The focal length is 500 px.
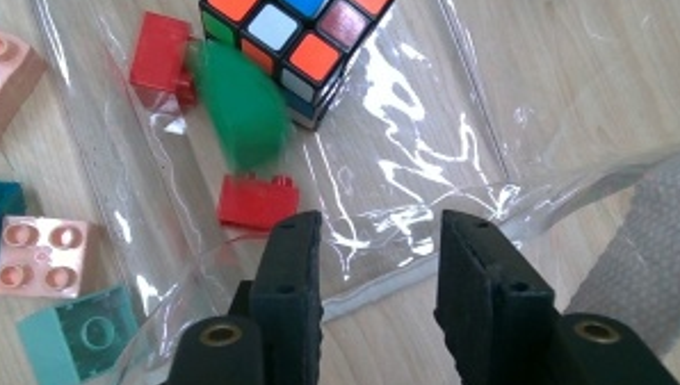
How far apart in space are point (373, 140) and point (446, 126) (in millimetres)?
40

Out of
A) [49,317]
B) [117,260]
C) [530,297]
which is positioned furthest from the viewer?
[117,260]

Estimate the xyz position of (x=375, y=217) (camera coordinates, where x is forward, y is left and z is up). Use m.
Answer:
(0.243, -0.017, -0.012)

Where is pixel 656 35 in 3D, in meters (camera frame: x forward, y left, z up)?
(0.293, -0.185, 0.092)

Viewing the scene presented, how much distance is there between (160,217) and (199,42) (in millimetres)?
79

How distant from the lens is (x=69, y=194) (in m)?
0.219

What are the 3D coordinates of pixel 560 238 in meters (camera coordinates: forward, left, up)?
(0.262, -0.117, -0.024)

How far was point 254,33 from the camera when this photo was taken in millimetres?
186

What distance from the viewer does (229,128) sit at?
0.629 feet

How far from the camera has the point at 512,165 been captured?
0.262 metres

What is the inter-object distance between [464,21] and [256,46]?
13.3cm

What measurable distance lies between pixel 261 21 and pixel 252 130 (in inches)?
1.59

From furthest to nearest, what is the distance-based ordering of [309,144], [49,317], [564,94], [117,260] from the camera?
[564,94] > [309,144] > [117,260] > [49,317]

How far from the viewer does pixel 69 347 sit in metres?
0.182

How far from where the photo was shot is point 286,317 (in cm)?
7.0

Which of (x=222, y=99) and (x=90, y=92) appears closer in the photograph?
(x=222, y=99)

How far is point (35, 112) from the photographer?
22.1cm

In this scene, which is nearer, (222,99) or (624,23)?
(222,99)

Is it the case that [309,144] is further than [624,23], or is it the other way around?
[624,23]

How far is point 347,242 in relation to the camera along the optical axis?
0.782 ft

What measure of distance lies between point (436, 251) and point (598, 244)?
95mm

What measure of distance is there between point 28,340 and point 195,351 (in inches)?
6.62

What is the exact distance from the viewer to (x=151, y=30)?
0.204 metres
